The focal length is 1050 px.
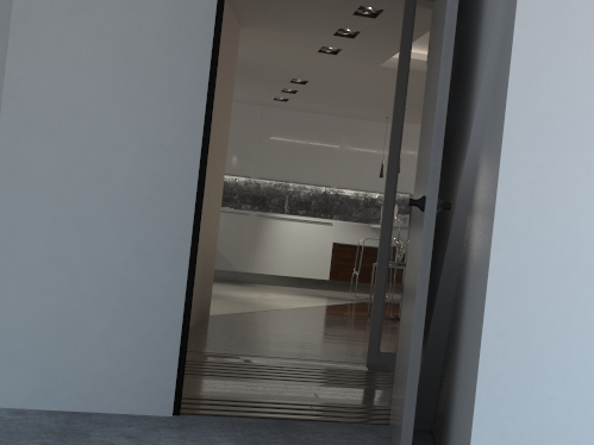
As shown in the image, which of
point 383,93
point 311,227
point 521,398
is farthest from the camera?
point 311,227

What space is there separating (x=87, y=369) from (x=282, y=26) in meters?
5.13

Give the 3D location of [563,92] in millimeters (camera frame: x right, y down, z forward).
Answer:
(801, -397, 3096)

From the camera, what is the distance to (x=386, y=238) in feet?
22.3

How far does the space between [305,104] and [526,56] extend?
1126 centimetres

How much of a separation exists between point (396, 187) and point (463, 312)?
3165 mm

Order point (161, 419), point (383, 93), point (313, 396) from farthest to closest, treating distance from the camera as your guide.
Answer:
point (383, 93), point (313, 396), point (161, 419)

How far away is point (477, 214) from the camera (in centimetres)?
358

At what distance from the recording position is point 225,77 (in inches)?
341

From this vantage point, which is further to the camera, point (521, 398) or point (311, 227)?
point (311, 227)

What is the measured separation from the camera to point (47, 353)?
14.5ft

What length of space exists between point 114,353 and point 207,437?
1.94ft

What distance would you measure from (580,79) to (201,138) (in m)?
1.86

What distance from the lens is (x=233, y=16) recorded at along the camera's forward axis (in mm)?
8781

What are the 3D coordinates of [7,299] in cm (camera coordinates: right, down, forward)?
(-112, 30, 440)

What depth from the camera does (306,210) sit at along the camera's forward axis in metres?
15.6

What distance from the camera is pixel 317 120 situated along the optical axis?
50.1ft

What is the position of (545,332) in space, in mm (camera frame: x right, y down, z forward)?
(745, 333, 3089)

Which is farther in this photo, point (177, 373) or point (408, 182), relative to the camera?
point (408, 182)

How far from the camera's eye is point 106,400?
4.44 meters

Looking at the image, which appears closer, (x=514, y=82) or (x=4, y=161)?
(x=514, y=82)

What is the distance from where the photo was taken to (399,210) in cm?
683

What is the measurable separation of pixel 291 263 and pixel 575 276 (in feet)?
38.8
